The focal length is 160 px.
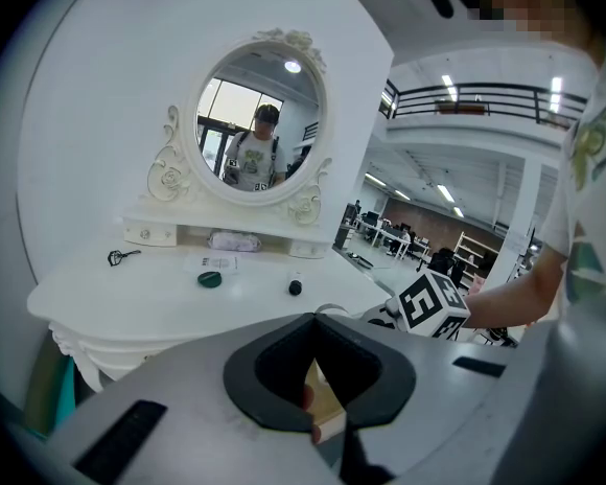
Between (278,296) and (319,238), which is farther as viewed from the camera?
(319,238)

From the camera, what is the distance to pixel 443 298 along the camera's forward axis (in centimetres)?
13.5

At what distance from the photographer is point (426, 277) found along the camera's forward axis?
6.37 inches

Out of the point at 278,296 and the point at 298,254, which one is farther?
the point at 298,254

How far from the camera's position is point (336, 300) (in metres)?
0.42

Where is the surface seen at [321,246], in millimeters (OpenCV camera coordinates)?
(74, 15, 632)

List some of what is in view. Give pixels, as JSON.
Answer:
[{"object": "oval mirror", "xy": [260, 113]}]

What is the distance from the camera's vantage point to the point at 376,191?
15.370ft

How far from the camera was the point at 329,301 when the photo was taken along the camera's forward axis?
40.8cm

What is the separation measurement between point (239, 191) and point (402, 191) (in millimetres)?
5499

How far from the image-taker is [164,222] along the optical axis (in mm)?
361

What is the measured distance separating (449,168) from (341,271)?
4.12 m

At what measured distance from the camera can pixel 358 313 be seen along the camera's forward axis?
1.292 ft

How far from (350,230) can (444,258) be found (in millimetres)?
2743

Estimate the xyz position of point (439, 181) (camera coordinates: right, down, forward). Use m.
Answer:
(3.655, -1.636, 3.236)

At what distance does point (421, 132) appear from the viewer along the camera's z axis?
1880mm

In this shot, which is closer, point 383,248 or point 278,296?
point 278,296

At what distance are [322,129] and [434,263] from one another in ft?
10.31
